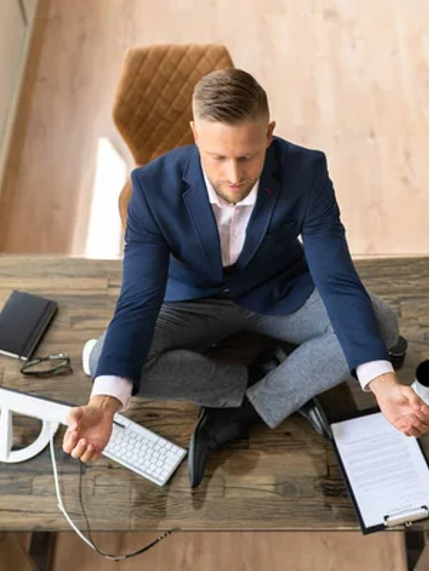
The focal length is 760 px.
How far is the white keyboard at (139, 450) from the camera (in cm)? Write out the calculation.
Edge pixels: (113, 420), (184, 459)
Actual size ≈ 19.2 cm
Size in pixels = √((184 - 113)² + (459 - 420)²) = 81 px
Depth = focal length × actual size / size in pixels = 760 × 19.2 / 81 = 180.1 cm
